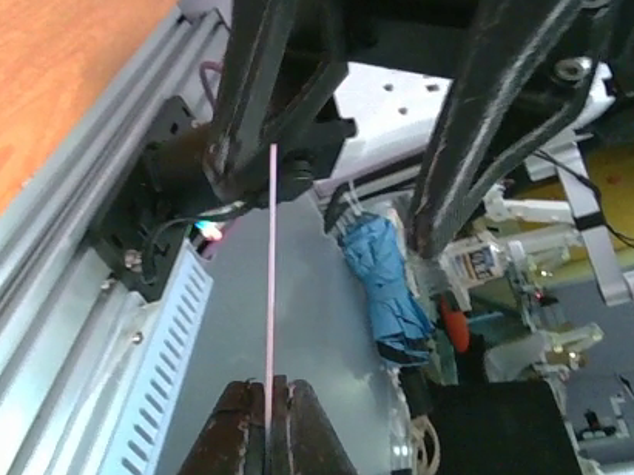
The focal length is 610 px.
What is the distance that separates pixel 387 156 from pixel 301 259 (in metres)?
0.28

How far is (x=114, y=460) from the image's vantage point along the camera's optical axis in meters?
0.33

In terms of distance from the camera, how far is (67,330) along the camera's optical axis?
327 mm

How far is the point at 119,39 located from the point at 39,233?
0.21 m

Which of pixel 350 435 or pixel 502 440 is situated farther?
pixel 502 440

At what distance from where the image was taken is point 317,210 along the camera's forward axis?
77.8cm

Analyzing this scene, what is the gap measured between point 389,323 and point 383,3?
688mm

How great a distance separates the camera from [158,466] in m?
0.36

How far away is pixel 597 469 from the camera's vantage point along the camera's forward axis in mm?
3199

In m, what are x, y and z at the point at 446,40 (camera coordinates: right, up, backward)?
(0.035, 0.054, -0.165)

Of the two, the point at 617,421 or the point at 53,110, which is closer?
the point at 53,110

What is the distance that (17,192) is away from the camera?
32.2 centimetres

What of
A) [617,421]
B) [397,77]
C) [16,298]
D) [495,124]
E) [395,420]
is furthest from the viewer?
[617,421]

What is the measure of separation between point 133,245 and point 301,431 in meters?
0.34

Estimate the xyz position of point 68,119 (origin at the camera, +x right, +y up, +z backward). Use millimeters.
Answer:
(-164, 78, -382)

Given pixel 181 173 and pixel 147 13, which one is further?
pixel 147 13

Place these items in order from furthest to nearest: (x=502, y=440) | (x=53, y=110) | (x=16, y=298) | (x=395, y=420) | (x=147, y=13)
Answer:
(x=502, y=440), (x=395, y=420), (x=147, y=13), (x=53, y=110), (x=16, y=298)

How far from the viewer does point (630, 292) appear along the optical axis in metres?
0.75

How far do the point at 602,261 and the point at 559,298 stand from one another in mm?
3357

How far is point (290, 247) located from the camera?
26.03 inches

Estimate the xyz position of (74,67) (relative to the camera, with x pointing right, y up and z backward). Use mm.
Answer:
(-170, 119, -403)

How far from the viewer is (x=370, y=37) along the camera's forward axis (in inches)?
6.90

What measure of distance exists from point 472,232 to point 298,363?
532mm
